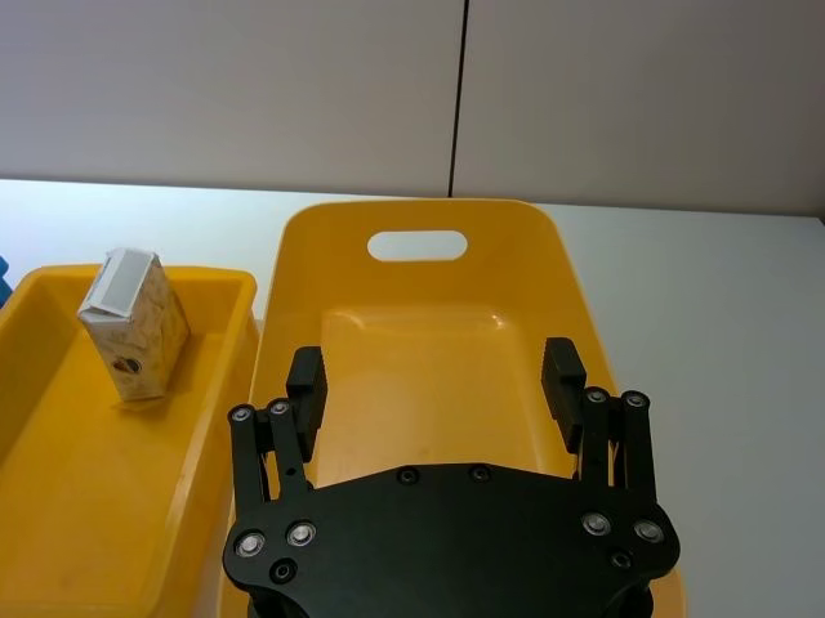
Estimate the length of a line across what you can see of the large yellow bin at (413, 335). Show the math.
Actual size ≈ 21.2 cm
Opposite edges: (260, 346), (597, 334)
Apparent size = sqrt((597 - 260)^2 + (346 - 334)^2) = 337 px
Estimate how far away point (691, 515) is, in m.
0.354
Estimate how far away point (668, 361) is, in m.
0.447
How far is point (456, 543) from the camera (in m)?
0.107
